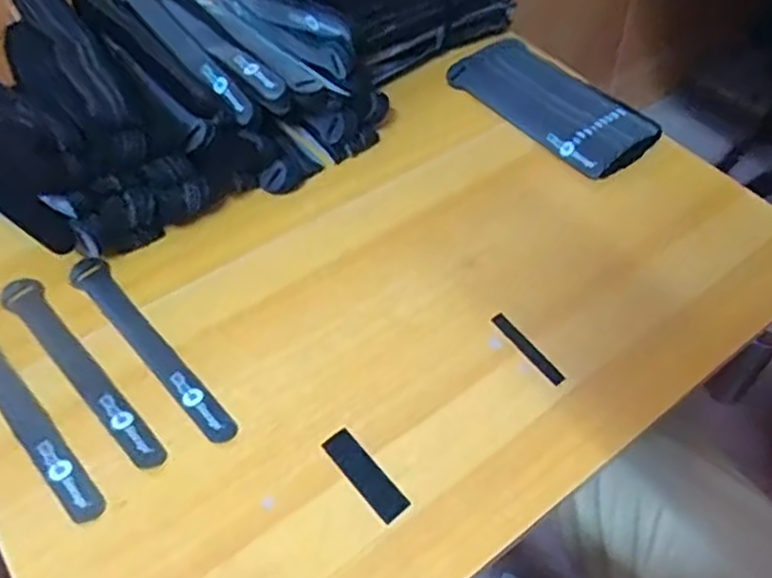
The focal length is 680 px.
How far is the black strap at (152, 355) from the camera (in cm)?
47.9
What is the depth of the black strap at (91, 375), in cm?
46.2
